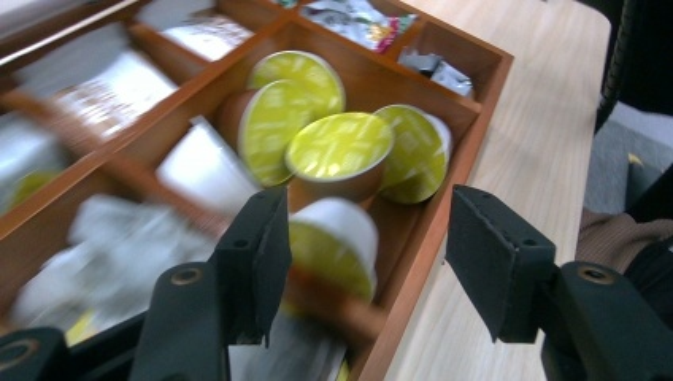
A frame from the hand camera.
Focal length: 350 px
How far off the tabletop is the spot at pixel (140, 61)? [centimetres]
Approx. 4.8 centimetres.
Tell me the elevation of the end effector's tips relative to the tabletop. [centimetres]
Approx. 7.5 centimetres.
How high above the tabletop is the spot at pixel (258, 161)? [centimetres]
Approx. 3.6 centimetres.
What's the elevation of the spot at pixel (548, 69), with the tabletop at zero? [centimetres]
Approx. 0.0 centimetres.
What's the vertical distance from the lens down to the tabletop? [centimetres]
Approx. 17.2 centimetres.
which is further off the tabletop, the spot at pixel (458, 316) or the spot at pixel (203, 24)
The spot at pixel (203, 24).
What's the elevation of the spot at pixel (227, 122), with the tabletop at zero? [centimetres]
Approx. 4.3 centimetres.
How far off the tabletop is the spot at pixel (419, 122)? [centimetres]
Approx. 5.3 centimetres.
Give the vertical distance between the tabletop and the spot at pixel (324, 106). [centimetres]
Approx. 3.6 centimetres.
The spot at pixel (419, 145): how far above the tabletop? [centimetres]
Approx. 4.4 centimetres.
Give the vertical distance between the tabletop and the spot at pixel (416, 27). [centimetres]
Approx. 5.5 centimetres.
